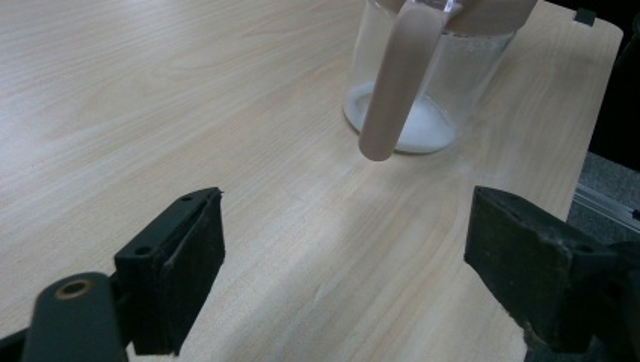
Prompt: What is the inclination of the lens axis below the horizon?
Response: 49°

